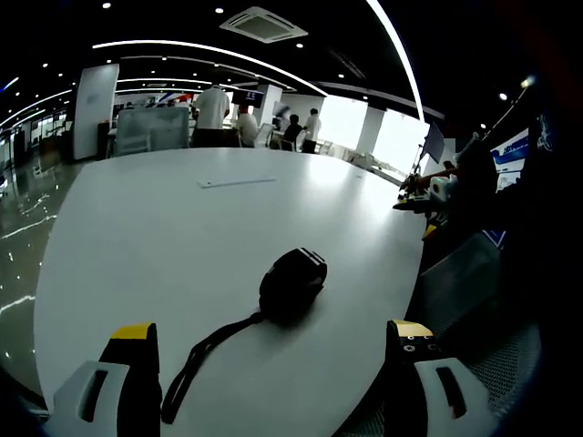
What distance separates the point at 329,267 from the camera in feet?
1.156

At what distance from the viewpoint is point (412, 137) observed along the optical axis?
406.7cm

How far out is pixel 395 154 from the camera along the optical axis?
4546mm

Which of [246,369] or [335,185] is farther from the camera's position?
[335,185]

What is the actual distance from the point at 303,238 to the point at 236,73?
6.530m

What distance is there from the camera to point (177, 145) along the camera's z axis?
938 mm

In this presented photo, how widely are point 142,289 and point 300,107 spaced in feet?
22.927

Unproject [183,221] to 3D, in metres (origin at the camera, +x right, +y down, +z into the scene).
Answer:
(-0.205, -0.018, 0.365)

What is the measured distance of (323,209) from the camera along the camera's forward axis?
0.591m

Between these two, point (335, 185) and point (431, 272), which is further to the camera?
point (335, 185)

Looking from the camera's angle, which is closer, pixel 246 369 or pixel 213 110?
pixel 246 369

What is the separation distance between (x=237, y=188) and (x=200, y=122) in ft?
8.293

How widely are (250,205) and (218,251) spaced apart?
0.207 meters

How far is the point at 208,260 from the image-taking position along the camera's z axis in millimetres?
293

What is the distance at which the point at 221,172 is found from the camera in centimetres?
68.1

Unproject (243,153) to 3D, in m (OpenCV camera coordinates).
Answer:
(-0.229, -0.454, 1.070)

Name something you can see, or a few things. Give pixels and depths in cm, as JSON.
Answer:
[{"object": "tape measure", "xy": [292, 283], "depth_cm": 20.4}]

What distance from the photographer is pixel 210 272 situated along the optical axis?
0.275 m
